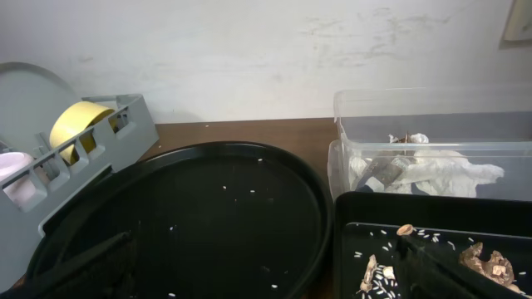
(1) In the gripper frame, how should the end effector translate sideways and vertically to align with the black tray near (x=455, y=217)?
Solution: 21 centimeters right and 12 centimeters down
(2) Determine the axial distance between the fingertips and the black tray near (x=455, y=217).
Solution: About 16 centimeters
